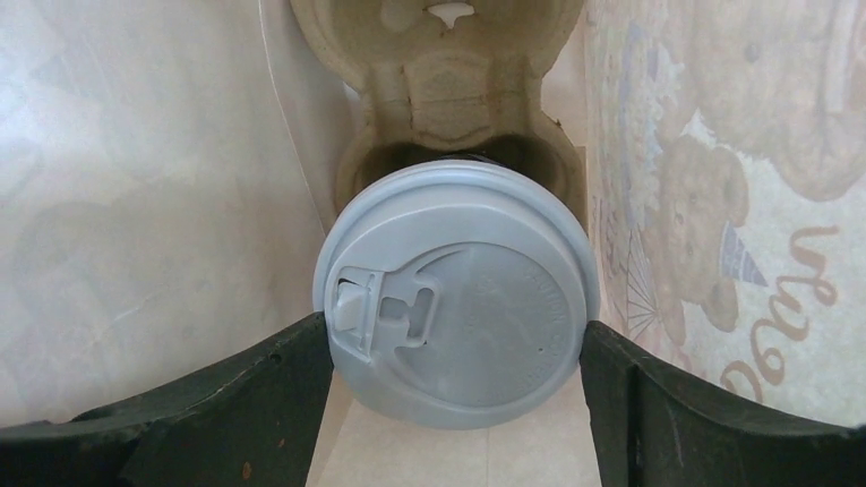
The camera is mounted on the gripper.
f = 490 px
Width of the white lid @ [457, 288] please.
Approximately 8.0 cm.
